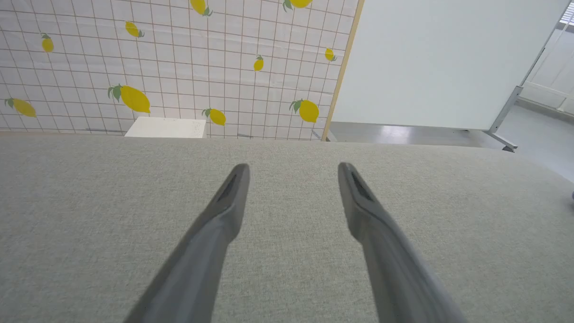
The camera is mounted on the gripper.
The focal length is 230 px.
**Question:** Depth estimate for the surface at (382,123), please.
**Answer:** ~1217 millimeters

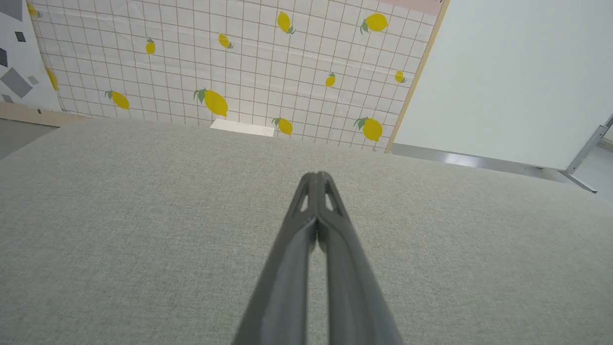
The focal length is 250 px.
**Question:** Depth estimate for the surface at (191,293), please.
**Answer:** ~180 millimeters

